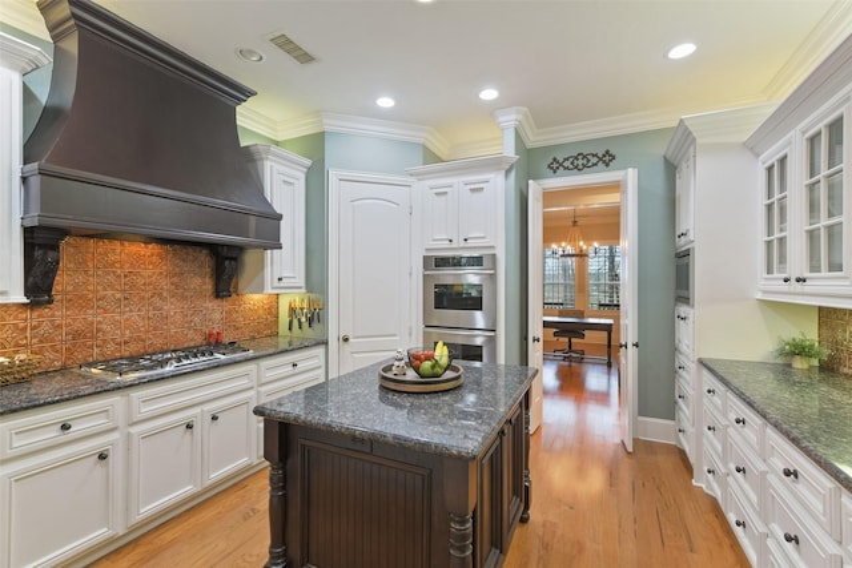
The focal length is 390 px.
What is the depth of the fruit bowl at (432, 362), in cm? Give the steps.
Edge pixels: (410, 367), (450, 356)
Physical size ≈ 21.0 cm
Size in pixels = √((450 - 410)² + (367 - 356)²) = 41 px
Depth = focal length · physical size / size in pixels = 390 · 21.0 / 41 = 199.8 cm
